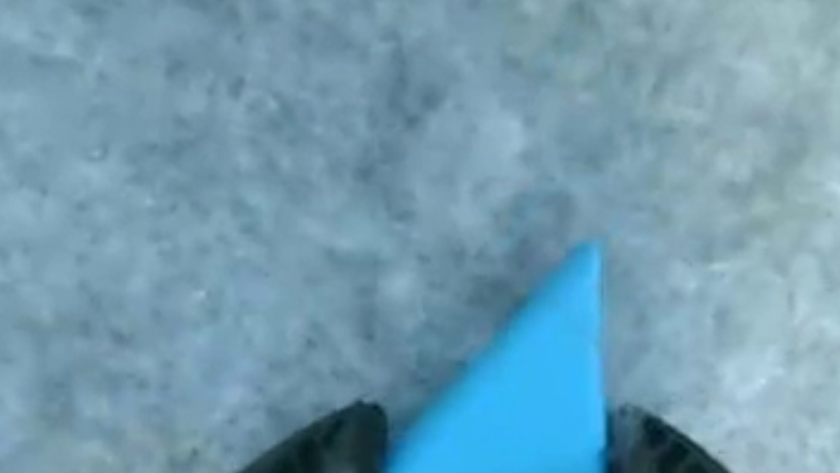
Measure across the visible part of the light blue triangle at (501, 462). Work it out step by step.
Real size ≈ 2.5 cm
Opposite edges: (388, 467), (605, 459)
Apparent size = √((605 − 388)² + (467 − 459)²) = 217 px
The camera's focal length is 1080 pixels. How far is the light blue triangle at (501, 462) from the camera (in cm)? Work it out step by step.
Distance from the camera = focal length × real size / apparent size = 1080 × 2.5 / 217 = 12.4 cm
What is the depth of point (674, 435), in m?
0.12
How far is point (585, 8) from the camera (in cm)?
12.5
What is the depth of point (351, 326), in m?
0.13
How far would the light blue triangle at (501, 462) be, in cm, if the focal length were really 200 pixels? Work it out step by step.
Distance from the camera = focal length × real size / apparent size = 200 × 2.5 / 217 = 2.3 cm
